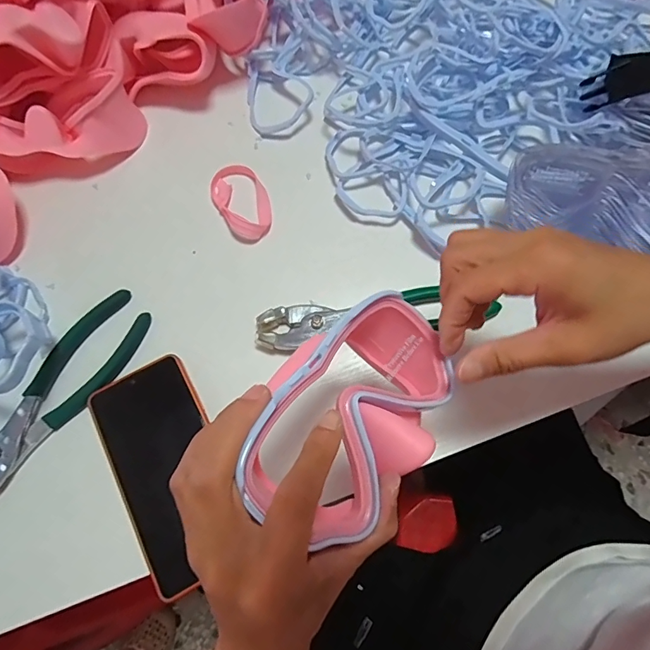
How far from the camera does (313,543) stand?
197 millimetres

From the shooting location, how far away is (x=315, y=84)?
1.561ft

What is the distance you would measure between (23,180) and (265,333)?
30.0 centimetres

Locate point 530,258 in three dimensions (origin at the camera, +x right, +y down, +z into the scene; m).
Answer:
(0.100, -0.032, 0.217)

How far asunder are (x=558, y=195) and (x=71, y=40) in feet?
1.394

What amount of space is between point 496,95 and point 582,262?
301 mm

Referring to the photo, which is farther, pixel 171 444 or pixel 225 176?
pixel 225 176

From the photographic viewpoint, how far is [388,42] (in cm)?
48.9

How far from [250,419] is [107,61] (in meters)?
0.426

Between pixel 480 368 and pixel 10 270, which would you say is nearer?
pixel 480 368

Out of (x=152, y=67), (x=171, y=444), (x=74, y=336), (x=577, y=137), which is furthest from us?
(x=152, y=67)

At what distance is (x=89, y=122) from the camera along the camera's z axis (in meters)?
0.408

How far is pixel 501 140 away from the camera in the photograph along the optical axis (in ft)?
1.421

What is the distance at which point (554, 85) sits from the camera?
0.417 m

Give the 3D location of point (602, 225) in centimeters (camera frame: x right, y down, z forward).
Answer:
(23.4, -8.4, 37.4)

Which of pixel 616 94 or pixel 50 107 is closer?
pixel 616 94

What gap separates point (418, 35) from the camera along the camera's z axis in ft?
1.600

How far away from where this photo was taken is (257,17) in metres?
0.433

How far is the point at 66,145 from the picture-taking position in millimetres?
417

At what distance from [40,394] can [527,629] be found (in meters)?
0.426

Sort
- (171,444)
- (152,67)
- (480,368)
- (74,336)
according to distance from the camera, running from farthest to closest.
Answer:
(152,67) > (74,336) > (171,444) > (480,368)

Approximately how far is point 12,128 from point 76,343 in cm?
21.7

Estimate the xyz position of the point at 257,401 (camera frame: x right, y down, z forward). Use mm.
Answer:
(-32, 36, 208)
